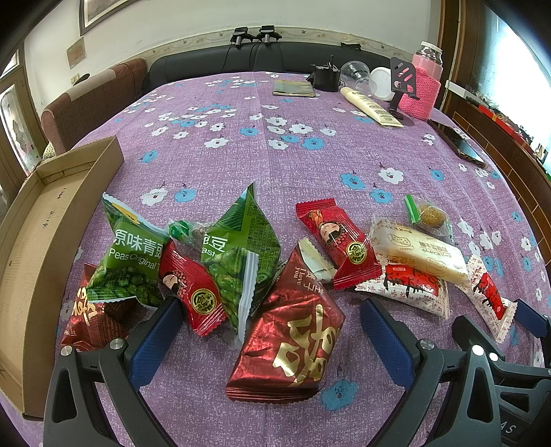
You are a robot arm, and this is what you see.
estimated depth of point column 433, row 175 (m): 0.20
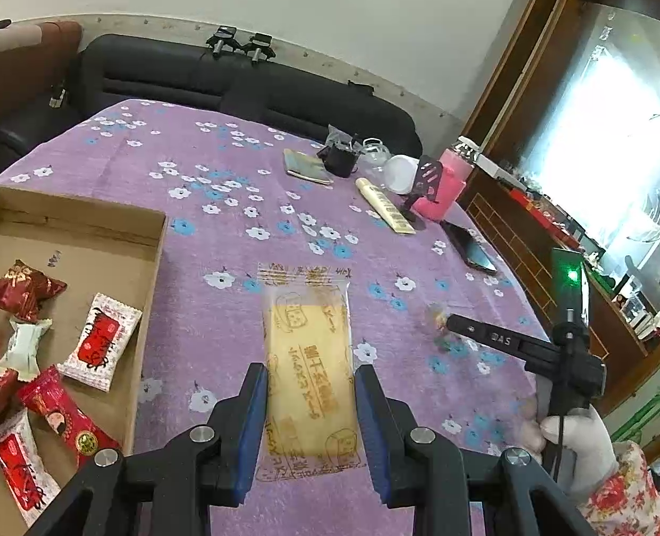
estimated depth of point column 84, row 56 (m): 0.96
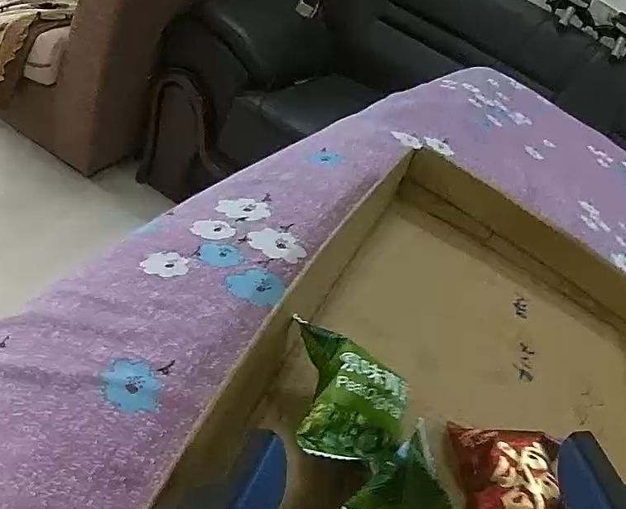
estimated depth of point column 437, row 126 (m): 0.44
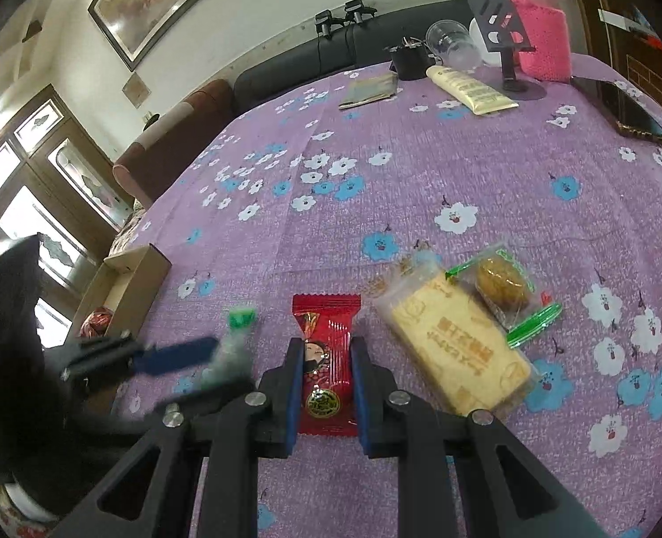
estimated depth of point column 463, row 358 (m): 0.09
